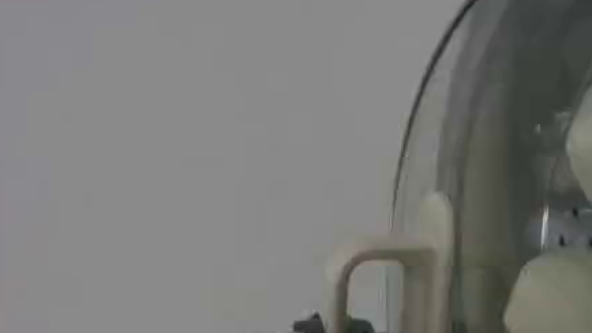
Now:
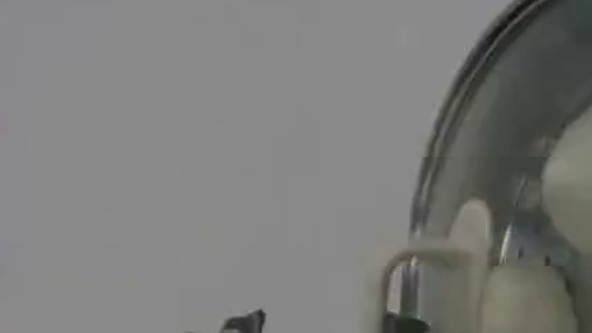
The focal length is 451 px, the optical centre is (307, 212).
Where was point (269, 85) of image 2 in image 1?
[209, 127]
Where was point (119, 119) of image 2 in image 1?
[70, 162]
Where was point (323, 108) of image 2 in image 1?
[260, 146]
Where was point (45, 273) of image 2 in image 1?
out of view
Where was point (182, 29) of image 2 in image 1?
[128, 80]
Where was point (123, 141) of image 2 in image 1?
[74, 182]
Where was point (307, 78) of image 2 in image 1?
[244, 120]
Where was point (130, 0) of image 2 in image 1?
[79, 57]
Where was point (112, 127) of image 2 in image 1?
[64, 170]
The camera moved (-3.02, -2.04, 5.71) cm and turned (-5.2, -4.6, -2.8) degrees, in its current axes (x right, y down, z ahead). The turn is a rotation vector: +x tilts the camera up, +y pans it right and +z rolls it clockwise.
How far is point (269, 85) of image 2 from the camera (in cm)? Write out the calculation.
Match in image 1: (209, 127)
Lens distortion: small
Without the rotation = (209, 127) rotated by (5.2, 4.6, 2.8) degrees = (250, 81)
Parallax in x = 250 - 269 = -19 px
Pixels from centre = 250 - 307 = -57 px
Depth = (focal length × move right - pixels from centre × move ahead) / parallax = (451 × (-3.02) - (-57) × 5.71) / (-19) = (-1362.02 - (-325.47)) / (-19) = -1036.55 / (-19) = 54.6 cm
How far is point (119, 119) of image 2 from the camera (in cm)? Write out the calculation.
Match in image 1: (70, 162)
Lens distortion: small
Without the rotation = (70, 162) rotated by (5.2, 4.6, 2.8) degrees = (115, 112)
Parallax in y = 112 - 119 = -7 px, too small to triangulate
Estimated depth ≈ 53.7 cm
